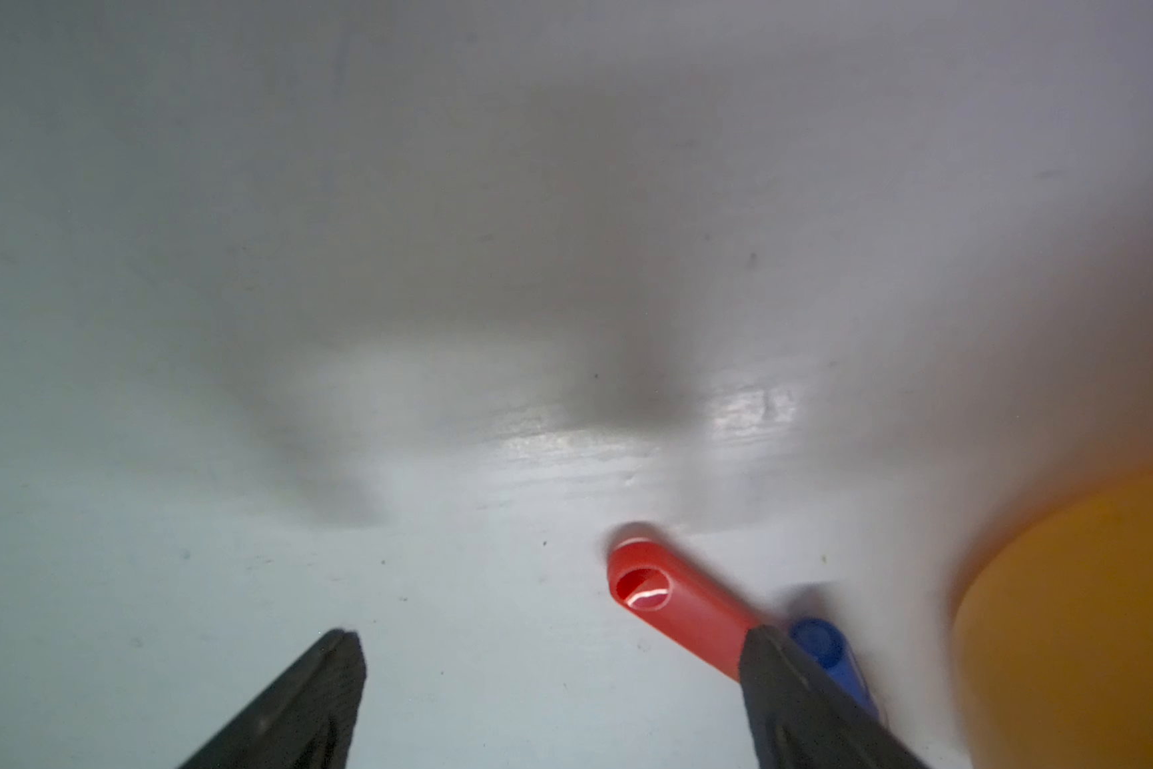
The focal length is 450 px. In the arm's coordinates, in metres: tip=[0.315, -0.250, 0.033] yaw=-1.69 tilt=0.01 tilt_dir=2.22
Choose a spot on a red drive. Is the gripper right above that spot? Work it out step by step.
Red drive: pixel (679, 602)
Spot straight below the gripper: (560, 555)
Error right in the image ≈ 0.031 m
Error up in the image ≈ -0.008 m
Image right, in the arm's axes = (cos(yaw), sin(yaw)) = (cos(-1.69), sin(-1.69)) = (-0.119, -0.993)
Image up, in the arm's axes = (-sin(yaw), cos(yaw)) = (0.993, -0.119)
Move = error right * image right + error up * image up = 0.031 * (-0.119, -0.993) + (-0.008) * (0.993, -0.119) = (-0.012, -0.030) m
Goal = tip + move = (0.315, -0.250) + (-0.012, -0.030) = (0.303, -0.280) m
Distance to move = sqrt((-0.012)^2 + (-0.030)^2) = 0.032 m
Lined up (within 0.02 m)? 0.032 >= 0.02, so no
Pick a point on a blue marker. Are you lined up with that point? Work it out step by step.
Blue marker: pixel (822, 643)
Spot straight below the gripper: (560, 555)
Error right in the image ≈ 0.070 m
Error up in the image ≈ -0.021 m
Image right, in the arm's axes = (cos(yaw), sin(yaw)) = (cos(-1.69), sin(-1.69)) = (-0.119, -0.993)
Image up, in the arm's axes = (-sin(yaw), cos(yaw)) = (0.993, -0.119)
Move = error right * image right + error up * image up = 0.070 * (-0.119, -0.993) + (-0.021) * (0.993, -0.119) = (-0.029, -0.067) m
Goal = tip + move = (0.315, -0.250) + (-0.029, -0.067) = (0.286, -0.317) m
Distance to move = sqrt((-0.029)^2 + (-0.067)^2) = 0.073 m
Lined up (within 0.02 m)? 0.073 >= 0.02, so no
